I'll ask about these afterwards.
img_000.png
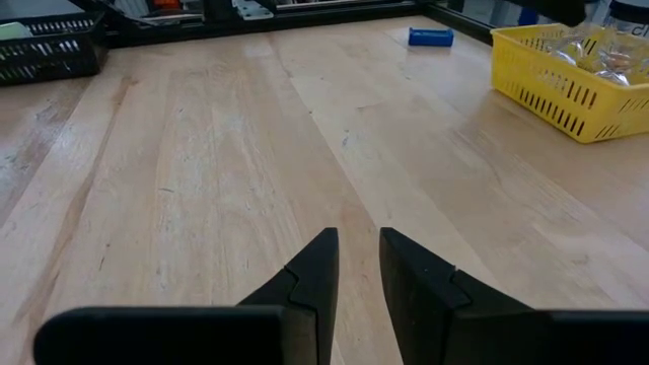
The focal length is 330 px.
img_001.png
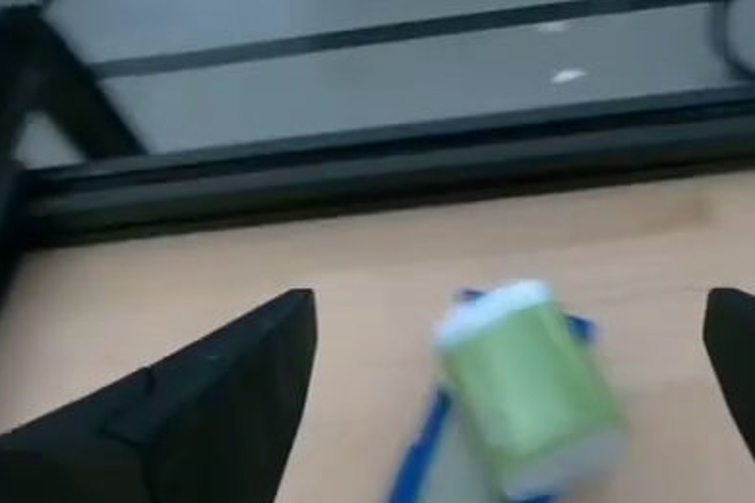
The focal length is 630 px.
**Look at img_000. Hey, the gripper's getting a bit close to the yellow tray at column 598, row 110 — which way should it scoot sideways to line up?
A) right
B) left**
A)

